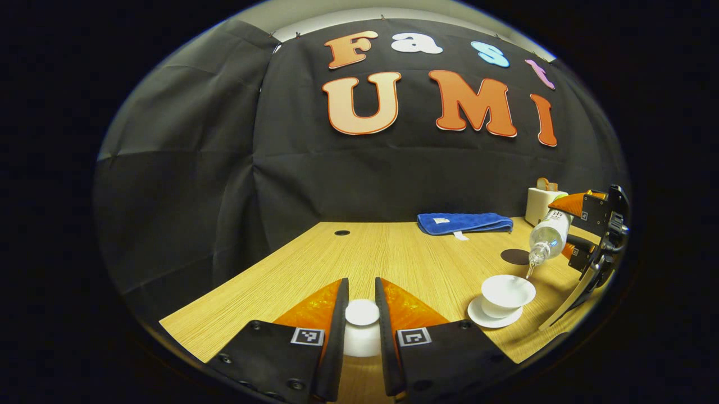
Operator: Tell me if the round white lid at (362, 312) is nearer to the camera than 6 cm.
(A) No
(B) Yes
Robot: A
Operator: Looking at this photo, what's the depth of pixel (457, 128)?
(A) 56.6 cm
(B) 269.8 cm
(C) 123.6 cm
Robot: A
Operator: Which one's further back, pixel (483, 187) or pixel (457, 306)?
(A) pixel (457, 306)
(B) pixel (483, 187)
Robot: B
